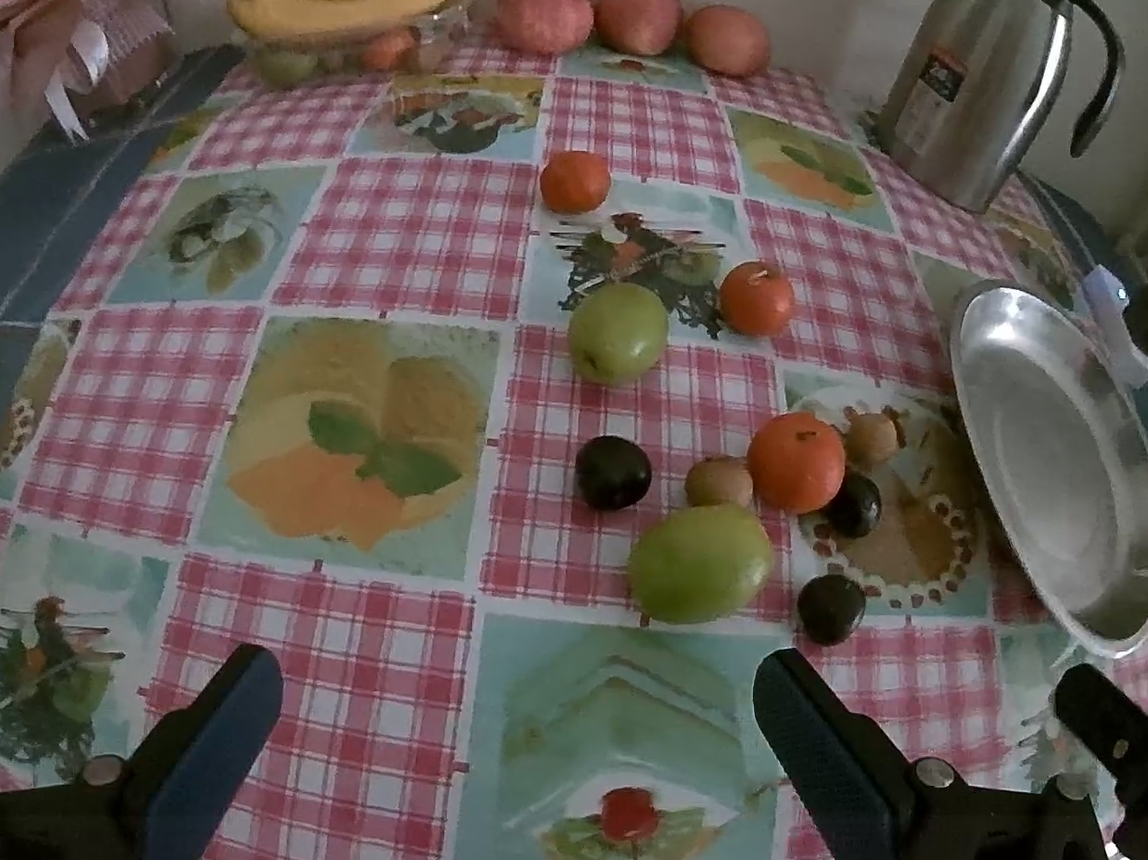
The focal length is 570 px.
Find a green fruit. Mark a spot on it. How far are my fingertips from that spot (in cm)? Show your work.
Where the fingertips would meet: at (512, 630), depth ≈ 13.1 cm
Green fruit: at (696, 567), depth ≈ 17.6 cm
Forward = object depth − fingertip depth = 17.6 − 13.1 = 4.5 cm
Right of the fingertips ≈ 5.9 cm
Down from the fingertips ≈ -0.7 cm
Total distance = √(forward² + right² + down²) = √(4.5² + 5.9² + (-0.7)²) = 7.5 cm
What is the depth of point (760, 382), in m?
0.241
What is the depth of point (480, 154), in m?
0.300
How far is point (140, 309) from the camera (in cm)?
25.4
